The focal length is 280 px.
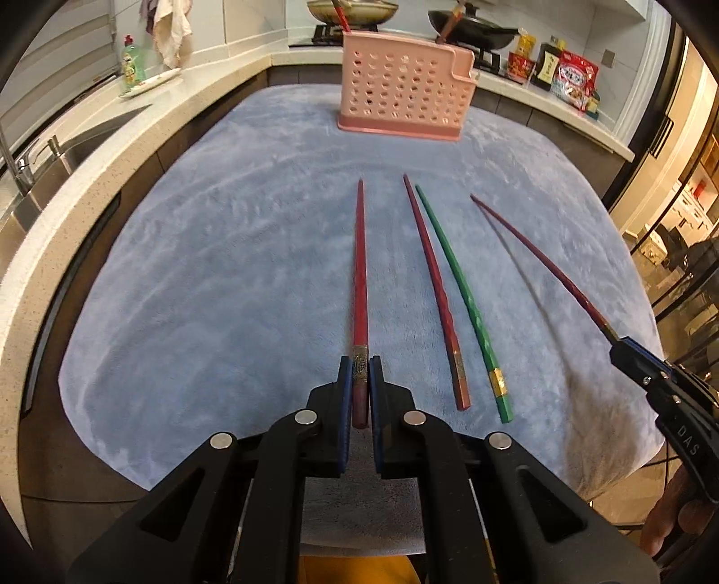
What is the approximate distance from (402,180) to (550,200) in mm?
226

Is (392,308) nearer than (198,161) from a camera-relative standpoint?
Yes

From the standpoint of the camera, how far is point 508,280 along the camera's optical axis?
0.734 ft

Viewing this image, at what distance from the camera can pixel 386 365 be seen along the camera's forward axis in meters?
0.17

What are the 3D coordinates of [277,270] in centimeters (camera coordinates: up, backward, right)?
(1.6, -20.5, -6.4)

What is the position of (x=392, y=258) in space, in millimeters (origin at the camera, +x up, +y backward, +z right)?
(27, -222, 26)

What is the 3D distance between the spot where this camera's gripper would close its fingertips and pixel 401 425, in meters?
0.06

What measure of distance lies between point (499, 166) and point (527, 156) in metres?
0.12

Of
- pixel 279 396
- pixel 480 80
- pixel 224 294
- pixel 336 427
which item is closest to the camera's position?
pixel 336 427

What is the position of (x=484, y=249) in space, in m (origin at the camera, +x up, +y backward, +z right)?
(0.040, -0.240, 0.117)

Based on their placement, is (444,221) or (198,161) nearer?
(444,221)

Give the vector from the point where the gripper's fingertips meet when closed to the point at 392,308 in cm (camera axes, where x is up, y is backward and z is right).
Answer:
(2.3, -6.7, 2.3)

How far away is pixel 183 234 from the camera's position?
21.7 centimetres

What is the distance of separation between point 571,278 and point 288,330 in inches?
11.24

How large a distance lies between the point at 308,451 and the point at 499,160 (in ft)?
1.43

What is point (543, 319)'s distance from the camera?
20.6cm

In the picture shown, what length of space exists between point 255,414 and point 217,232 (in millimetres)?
159

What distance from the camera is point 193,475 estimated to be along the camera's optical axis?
0.150ft

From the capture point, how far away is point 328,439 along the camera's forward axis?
6.7 cm

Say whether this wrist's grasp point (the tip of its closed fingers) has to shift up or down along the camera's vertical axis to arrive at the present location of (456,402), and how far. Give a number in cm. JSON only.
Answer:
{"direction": "down", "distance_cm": 3.8}

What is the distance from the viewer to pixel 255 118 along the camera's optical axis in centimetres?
35.6

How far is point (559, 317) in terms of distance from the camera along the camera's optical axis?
0.21 m

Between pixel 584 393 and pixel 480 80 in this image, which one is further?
pixel 480 80

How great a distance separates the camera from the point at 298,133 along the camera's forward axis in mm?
325

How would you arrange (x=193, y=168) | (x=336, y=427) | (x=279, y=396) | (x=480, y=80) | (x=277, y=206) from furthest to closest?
(x=480, y=80) → (x=193, y=168) → (x=277, y=206) → (x=279, y=396) → (x=336, y=427)

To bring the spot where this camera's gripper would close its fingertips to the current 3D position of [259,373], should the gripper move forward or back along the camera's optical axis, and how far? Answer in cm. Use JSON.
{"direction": "forward", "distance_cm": 3.3}
